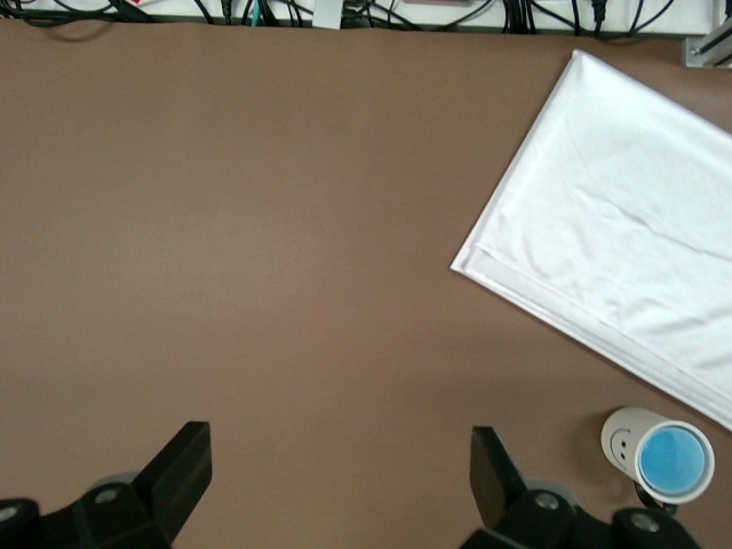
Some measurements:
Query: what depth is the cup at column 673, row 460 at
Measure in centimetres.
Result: 52.9 cm
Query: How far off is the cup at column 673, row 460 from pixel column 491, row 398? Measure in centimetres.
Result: 22.0 cm
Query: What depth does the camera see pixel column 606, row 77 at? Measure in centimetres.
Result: 61.1 cm
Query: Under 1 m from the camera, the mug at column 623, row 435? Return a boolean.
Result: True
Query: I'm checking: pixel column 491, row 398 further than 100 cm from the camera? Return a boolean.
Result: False
